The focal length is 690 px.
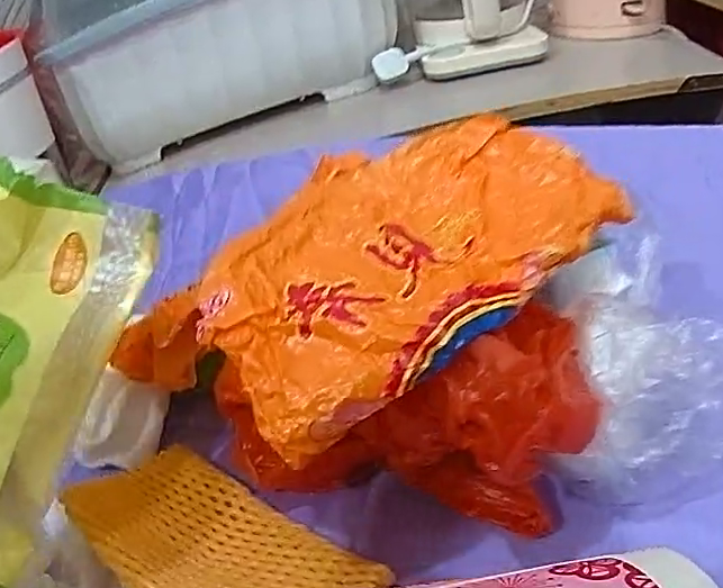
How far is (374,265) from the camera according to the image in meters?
0.211

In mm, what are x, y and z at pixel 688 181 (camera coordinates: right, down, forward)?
(196, -76, 396)

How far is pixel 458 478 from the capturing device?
23.1 centimetres

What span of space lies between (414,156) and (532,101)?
434 millimetres

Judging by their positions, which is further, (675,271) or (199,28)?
(199,28)

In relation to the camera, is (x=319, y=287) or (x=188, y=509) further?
(x=188, y=509)

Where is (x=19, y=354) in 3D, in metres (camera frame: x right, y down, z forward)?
(-0.108, 0.013, 0.198)

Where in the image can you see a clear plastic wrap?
(653,388)

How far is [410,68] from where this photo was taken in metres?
0.798

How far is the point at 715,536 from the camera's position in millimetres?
203

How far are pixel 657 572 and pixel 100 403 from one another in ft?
0.888

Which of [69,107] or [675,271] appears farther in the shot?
[69,107]

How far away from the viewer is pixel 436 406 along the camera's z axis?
199 millimetres

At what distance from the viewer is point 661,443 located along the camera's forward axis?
199 mm

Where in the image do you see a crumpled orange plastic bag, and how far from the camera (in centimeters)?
[395, 298], 19.8 centimeters

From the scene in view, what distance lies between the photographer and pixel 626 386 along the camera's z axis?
202 mm

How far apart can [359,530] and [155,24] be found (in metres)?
0.601

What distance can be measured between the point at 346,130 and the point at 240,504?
48.0 cm

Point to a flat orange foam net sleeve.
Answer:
(215, 534)

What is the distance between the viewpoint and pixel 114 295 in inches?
8.67
